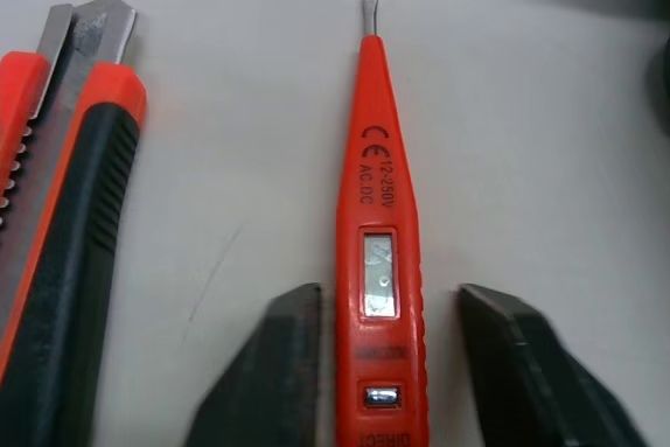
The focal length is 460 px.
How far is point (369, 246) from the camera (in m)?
0.10
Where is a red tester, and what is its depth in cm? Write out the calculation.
Pixel: (379, 175)
Opposite edges: (335, 266), (420, 262)
Size in the image = sqrt((420 - 335)^2 + (266 - 262)^2) = 85 px
True size ≈ 1.8 cm
Depth = focal length * true size / size in the image = 460 * 1.8 / 85 = 9.7 cm
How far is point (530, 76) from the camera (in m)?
0.12
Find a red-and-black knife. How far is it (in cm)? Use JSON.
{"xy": [70, 234], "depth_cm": 8.9}
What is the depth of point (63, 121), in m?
0.11
